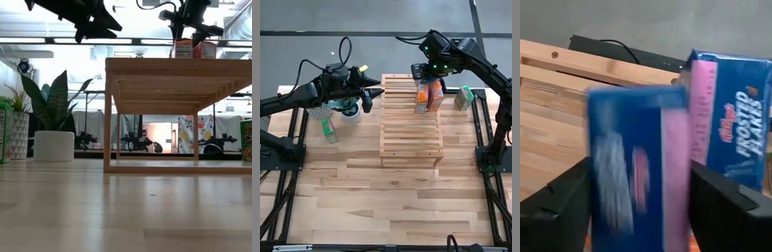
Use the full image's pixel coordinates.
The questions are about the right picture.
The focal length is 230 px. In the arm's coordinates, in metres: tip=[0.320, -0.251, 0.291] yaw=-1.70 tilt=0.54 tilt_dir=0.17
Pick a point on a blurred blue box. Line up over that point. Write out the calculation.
Blurred blue box: at (638, 168)
Where the gripper would land: (638, 164)
Gap right in the image ≈ 0.001 m
Gap up in the image ≈ -0.001 m
Image right, in the arm's axes = (cos(yaw), sin(yaw)) = (cos(-1.70), sin(-1.70)) = (-0.129, -0.992)
Image up, in the arm's axes = (-sin(yaw), cos(yaw)) = (0.992, -0.129)
Move = gap right × image right + gap up × image up = 0.001 × (-0.129, -0.992) + (-0.001) × (0.992, -0.129) = (-0.001, -0.001) m
Target = tip + move = (0.320, -0.251) + (-0.001, -0.001) = (0.319, -0.252) m
Distance to move = √((-0.001)² + (-0.001)²) = 0.001 m
Lined up to begin with (within 0.02 m)? 0.001 < 0.02, so yes
